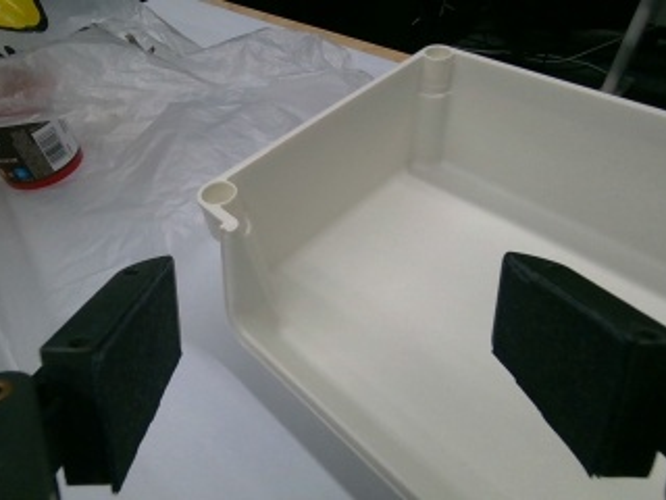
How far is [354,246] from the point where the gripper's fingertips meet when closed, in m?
0.176

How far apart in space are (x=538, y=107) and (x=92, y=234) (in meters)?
0.297

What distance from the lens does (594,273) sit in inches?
10.75

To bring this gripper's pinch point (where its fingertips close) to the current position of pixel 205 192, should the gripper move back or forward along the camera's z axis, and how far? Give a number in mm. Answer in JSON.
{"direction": "forward", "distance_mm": 101}

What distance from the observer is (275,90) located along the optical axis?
424 mm

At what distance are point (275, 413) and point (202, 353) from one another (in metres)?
0.054

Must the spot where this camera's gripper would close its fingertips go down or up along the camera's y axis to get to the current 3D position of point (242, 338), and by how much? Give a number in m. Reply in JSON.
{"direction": "down", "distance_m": 0.037}

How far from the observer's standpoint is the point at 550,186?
11.41 inches

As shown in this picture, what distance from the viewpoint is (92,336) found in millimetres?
63

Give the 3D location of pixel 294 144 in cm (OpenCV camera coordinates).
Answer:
(-2.1, -5.6, 23.9)

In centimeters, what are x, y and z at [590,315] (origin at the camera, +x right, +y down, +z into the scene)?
(4.1, 1.1, 7.6)

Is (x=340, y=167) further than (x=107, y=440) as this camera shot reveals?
Yes

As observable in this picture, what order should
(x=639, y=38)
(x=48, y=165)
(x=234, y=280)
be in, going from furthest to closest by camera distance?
(x=639, y=38) > (x=48, y=165) > (x=234, y=280)

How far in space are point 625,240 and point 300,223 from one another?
0.624ft

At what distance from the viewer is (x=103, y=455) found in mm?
64

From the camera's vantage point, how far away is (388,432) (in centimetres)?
21.3

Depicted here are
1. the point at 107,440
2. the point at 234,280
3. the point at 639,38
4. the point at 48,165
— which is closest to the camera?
the point at 107,440

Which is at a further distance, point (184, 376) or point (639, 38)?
point (639, 38)

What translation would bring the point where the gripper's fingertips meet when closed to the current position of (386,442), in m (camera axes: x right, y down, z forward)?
(0.023, 0.080, 0.093)

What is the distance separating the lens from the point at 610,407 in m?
0.073

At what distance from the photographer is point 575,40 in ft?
6.064

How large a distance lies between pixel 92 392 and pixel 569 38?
7.276 feet

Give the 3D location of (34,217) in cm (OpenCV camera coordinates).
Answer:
(-22.0, -2.4, 31.6)

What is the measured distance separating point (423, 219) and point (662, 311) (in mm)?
137

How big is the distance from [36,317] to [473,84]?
1.000 ft

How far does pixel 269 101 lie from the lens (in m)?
0.411
